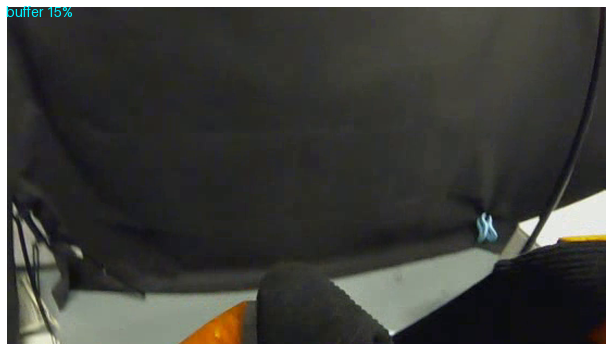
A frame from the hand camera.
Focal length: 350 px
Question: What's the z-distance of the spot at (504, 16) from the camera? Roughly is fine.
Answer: 693 mm

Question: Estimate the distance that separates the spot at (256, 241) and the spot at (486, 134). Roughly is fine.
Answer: 786 mm

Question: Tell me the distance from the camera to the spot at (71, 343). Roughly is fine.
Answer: 717 mm

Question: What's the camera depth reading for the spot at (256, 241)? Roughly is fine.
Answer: 1024 mm

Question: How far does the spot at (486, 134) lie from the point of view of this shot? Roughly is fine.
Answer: 950 mm

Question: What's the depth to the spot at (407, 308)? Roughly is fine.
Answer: 1095 mm

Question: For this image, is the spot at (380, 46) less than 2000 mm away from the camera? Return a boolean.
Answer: True

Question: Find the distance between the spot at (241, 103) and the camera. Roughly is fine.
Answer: 736 mm

